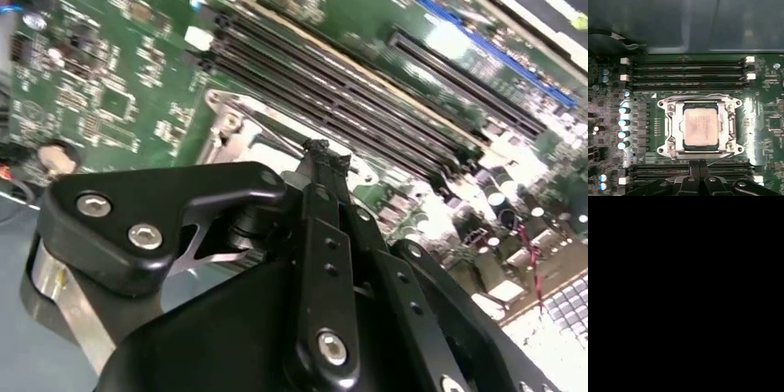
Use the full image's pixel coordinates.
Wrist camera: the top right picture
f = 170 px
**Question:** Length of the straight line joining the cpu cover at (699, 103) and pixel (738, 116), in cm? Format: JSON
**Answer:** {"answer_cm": 5.1}

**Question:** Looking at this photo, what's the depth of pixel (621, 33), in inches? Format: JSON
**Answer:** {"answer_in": 6.8}

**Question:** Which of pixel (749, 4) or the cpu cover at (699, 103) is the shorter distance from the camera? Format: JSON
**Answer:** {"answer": "pixel (749, 4)"}

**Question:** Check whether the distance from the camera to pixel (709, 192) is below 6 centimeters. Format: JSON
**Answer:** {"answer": false}

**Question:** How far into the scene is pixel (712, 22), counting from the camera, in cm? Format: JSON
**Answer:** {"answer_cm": 15.1}

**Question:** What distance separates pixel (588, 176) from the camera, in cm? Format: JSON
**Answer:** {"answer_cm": 18.4}

